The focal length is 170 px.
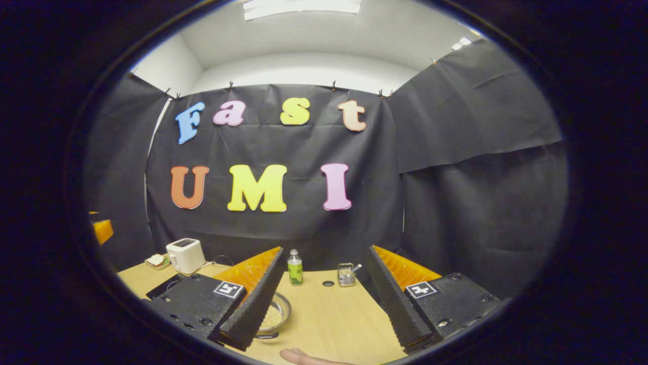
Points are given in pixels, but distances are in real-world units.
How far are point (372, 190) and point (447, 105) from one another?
77.7cm

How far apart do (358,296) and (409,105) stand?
4.215 feet

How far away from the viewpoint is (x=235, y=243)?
0.804 metres

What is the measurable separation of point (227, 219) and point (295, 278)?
22.05 inches

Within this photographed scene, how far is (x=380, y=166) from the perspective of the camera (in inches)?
41.93

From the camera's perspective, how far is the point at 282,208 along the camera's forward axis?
0.916 m

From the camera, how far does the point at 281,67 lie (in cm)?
104.1

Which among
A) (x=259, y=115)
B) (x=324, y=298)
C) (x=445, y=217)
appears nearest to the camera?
(x=324, y=298)

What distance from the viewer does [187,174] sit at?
2.522 ft

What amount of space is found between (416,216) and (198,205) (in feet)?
4.446

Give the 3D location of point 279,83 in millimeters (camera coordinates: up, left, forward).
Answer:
(926, 365, 998)

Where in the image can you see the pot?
(273, 315)

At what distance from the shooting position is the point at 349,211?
99.7 cm

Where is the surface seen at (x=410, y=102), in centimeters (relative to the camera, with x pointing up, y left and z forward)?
(67.2, -59.2, 87.6)

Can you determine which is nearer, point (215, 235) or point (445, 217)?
point (445, 217)

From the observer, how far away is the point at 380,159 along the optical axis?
3.523 feet

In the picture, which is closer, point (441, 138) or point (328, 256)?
point (441, 138)

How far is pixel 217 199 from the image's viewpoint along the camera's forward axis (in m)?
0.822
